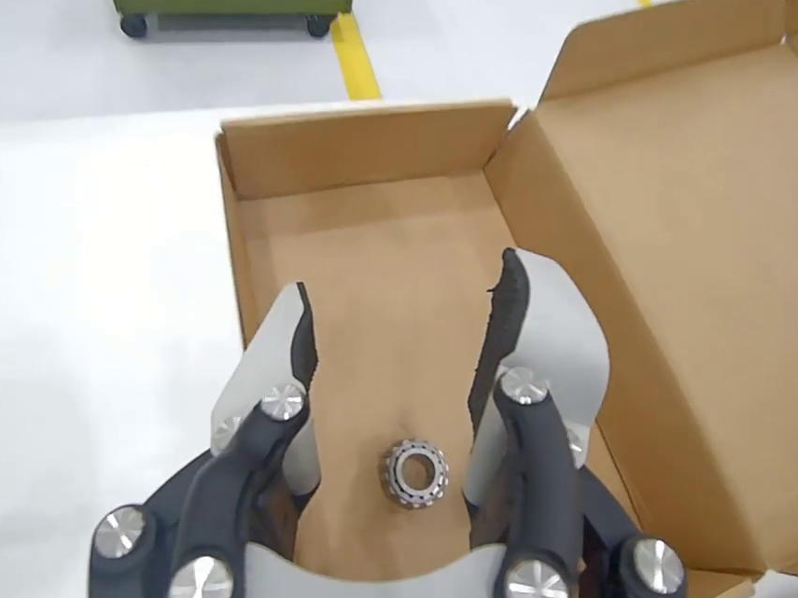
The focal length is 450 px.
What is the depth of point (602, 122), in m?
0.303
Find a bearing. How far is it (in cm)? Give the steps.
Pixel: (416, 475)
Endpoints: (414, 439), (414, 508)
Apparent span = 508 - 439 = 69 px
Physical span: about 3.5 cm
Depth = focal length * physical span / apparent span = 450 * 3.5 / 69 = 22.8 cm
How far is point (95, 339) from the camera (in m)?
0.270
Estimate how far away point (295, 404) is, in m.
0.086
